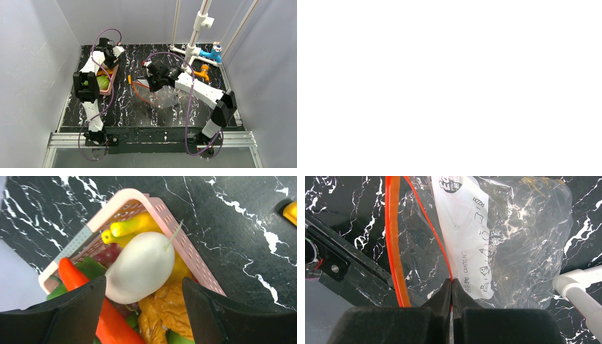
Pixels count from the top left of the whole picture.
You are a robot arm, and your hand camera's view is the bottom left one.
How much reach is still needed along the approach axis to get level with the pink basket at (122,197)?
~4.1 cm
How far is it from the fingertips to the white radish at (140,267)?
~2.4 cm
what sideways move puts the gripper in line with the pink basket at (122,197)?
1.7 cm left
